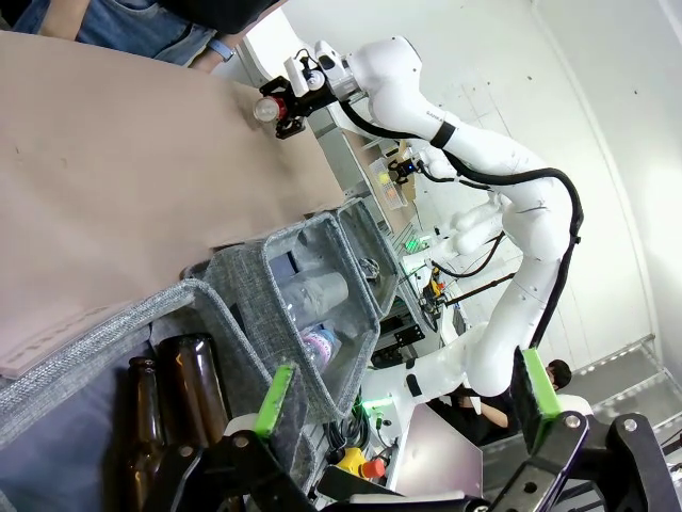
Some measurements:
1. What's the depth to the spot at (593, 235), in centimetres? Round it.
297 centimetres
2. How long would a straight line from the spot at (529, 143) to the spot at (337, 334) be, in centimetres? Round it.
309 centimetres
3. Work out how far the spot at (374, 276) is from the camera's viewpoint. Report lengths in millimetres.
954 millimetres
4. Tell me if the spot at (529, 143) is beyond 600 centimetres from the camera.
nope
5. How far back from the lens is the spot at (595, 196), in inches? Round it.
114 inches
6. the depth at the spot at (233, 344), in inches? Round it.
13 inches
